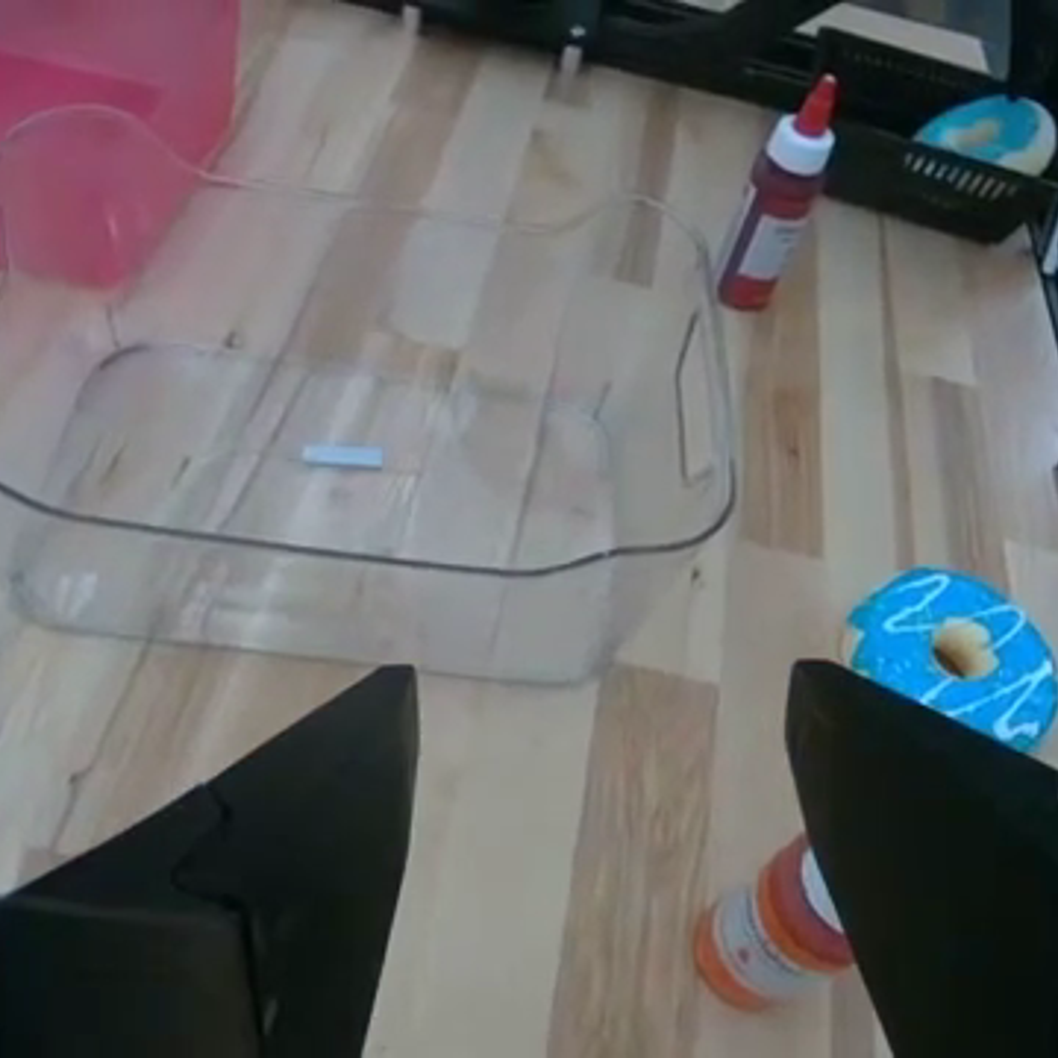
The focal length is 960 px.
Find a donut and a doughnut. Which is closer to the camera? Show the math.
Donut: pixel (944, 642), depth: about 37.3 cm
Doughnut: pixel (997, 130), depth: about 56.7 cm
Depths: 37.3 < 56.7
Closer: donut
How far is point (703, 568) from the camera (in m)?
0.405
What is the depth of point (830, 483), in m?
0.446
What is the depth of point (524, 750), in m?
0.344
